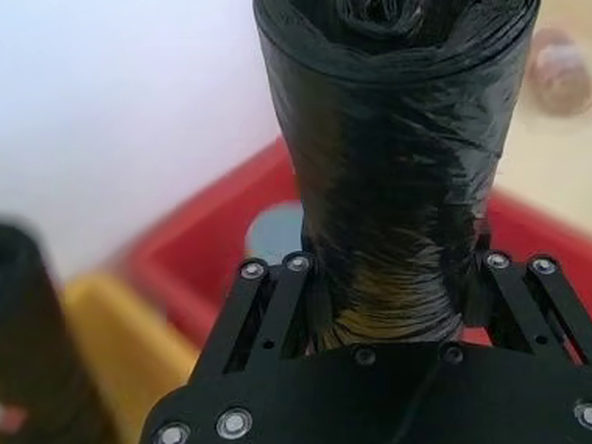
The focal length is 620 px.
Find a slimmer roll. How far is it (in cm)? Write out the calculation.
Location: (398, 0)
Edges: (285, 138), (516, 96)
Size in the image = √((516 − 285)² + (138 − 96)²) = 235 px
True size ≈ 3.9 cm
Depth = focal length × true size / size in the image = 620 × 3.9 / 235 = 10.3 cm
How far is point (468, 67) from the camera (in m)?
0.085
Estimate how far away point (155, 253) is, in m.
0.326
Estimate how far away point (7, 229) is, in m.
0.213
